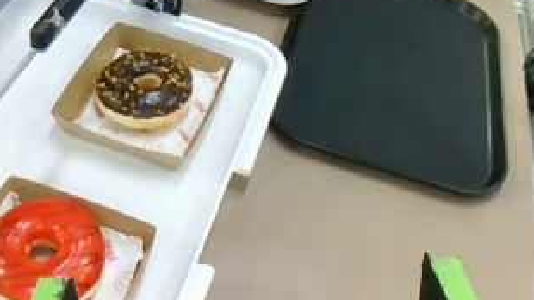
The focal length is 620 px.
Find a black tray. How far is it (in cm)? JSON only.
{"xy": [397, 69], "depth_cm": 70.1}
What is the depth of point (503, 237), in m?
0.557
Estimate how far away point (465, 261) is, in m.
0.535
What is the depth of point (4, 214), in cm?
47.9
